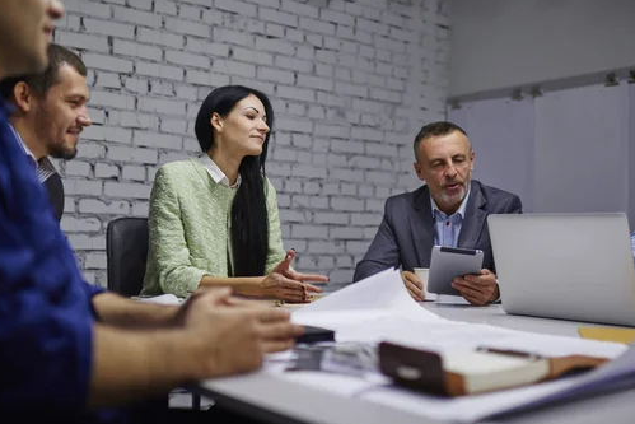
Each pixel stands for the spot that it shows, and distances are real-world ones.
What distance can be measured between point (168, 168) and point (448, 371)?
1.88 m

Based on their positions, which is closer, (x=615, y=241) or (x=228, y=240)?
(x=615, y=241)

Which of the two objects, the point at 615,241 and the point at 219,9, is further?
the point at 219,9

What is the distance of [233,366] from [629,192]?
3606mm

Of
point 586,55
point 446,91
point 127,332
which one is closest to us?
point 127,332

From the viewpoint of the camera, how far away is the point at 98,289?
1.21m

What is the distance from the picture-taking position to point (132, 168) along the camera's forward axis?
3516mm

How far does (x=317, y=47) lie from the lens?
14.0 ft

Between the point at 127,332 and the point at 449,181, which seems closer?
the point at 127,332

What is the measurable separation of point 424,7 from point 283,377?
4448 mm

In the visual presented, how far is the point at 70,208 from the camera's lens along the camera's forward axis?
3.32 m

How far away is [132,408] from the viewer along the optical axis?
3.15 feet

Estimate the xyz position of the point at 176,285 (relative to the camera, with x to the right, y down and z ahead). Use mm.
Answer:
(-442, 231, 2100)

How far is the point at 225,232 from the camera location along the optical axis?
2.52 meters

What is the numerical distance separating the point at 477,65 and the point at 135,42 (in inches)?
97.0

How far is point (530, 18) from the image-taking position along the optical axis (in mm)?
4425

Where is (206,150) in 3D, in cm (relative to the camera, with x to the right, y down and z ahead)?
(-45, -25, 269)

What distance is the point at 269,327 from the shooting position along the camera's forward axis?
917 millimetres

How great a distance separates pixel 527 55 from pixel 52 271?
4204 mm

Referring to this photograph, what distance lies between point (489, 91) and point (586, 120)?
2.59 ft

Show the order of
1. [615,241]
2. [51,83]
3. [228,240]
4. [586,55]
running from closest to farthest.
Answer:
[615,241], [51,83], [228,240], [586,55]

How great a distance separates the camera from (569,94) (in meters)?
4.23

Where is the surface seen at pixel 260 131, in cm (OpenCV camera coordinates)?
(-22, -31, 261)
